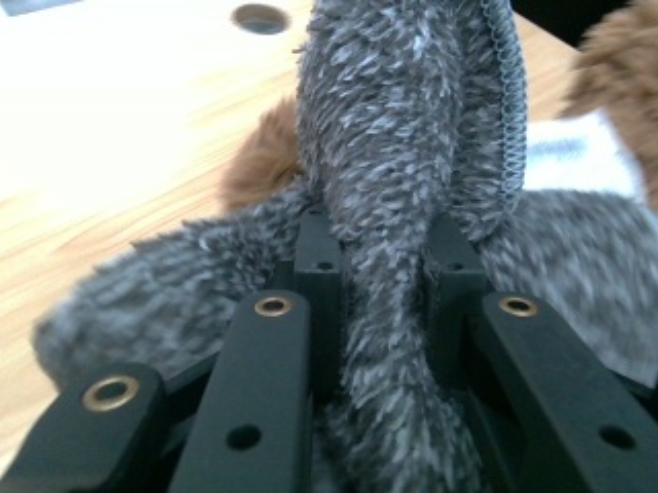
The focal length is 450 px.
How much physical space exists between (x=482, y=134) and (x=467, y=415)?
0.074 m

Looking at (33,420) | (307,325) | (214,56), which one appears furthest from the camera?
(214,56)

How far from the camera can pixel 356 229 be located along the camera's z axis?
9.6 centimetres

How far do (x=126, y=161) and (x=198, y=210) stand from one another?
58 mm

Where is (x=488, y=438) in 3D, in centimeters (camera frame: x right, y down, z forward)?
(2.6, 3.1, 7.1)

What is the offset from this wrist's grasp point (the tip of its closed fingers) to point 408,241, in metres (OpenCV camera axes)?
(0.008, 0.003, -0.014)

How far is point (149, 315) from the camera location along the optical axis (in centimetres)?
9.4

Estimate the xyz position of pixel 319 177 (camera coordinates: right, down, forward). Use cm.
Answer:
(-0.2, -1.7, 11.3)

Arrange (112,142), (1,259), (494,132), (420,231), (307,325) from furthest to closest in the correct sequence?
(112,142) > (1,259) > (494,132) > (420,231) > (307,325)

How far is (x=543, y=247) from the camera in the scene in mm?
109

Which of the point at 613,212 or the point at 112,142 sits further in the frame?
the point at 112,142

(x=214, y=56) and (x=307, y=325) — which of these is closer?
(x=307, y=325)

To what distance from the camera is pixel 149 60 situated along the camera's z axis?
331 millimetres

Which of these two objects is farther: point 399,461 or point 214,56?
point 214,56

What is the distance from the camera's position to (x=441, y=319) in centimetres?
8.3

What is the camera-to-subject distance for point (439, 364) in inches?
3.34

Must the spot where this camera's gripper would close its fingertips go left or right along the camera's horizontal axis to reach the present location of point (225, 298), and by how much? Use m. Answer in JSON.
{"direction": "left", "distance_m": 0.030}

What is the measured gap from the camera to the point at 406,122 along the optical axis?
9.9cm

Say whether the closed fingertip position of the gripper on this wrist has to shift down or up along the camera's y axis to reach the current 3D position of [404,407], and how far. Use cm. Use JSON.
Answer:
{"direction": "down", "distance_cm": 3.4}

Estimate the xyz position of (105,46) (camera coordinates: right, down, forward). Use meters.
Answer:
(-0.164, -0.148, 0.333)

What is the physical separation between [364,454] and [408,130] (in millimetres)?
67

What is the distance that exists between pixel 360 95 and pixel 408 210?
2.9cm

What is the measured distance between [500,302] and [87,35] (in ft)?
1.227

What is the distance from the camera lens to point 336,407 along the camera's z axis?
84 mm

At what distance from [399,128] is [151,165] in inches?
8.50

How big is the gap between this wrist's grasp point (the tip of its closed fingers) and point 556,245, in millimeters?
49

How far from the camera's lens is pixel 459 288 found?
82 millimetres
